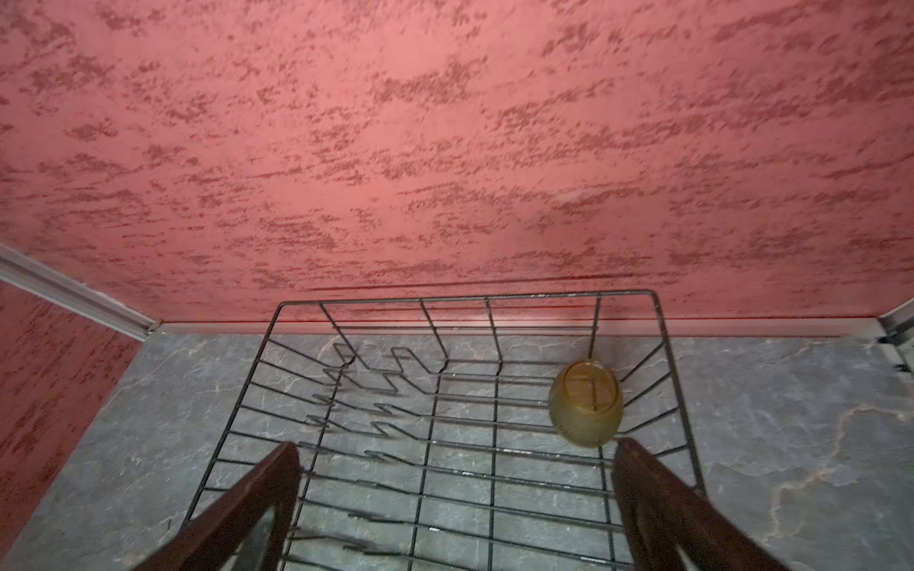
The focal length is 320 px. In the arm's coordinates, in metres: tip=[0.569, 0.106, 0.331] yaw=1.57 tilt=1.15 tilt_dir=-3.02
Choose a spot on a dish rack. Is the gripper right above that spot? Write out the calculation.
Dish rack: at (404, 389)
Where the gripper would land: (529, 519)
Gap right in the picture ≈ -0.147 m
Gap up in the picture ≈ 0.141 m
Picture right, in the arm's axes = (cos(yaw), sin(yaw)) = (cos(1.57), sin(1.57)) = (0.001, 1.000)
Picture up, in the arm's axes = (-sin(yaw), cos(yaw)) = (-1.000, 0.001)
Move = gap right × picture right + gap up × picture up = -0.147 × (0.001, 1.000) + 0.141 × (-1.000, 0.001) = (-0.141, -0.147) m
Goal = tip + move = (0.569, 0.106) + (-0.141, -0.147) = (0.428, -0.041) m
Distance to move = √((-0.141)² + (-0.147)²) = 0.204 m
Lined up (within 0.02 m)? 0.204 ≥ 0.02, so no
